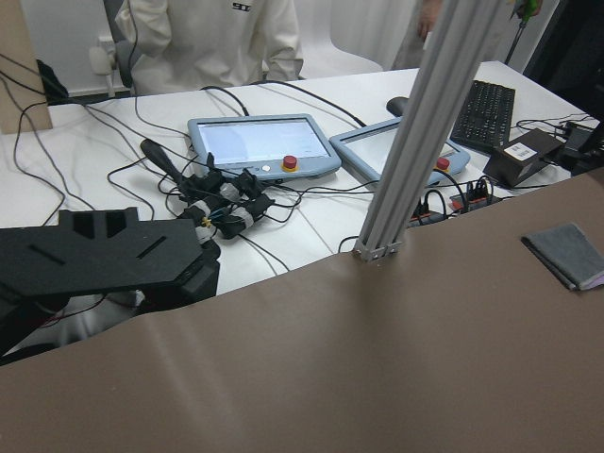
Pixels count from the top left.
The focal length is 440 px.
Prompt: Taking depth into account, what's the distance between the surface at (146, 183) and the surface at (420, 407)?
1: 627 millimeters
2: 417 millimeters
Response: 1

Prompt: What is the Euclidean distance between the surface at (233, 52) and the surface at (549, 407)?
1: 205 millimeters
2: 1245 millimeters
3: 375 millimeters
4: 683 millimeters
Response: 2

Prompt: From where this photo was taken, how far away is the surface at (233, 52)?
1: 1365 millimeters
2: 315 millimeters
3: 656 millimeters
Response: 1

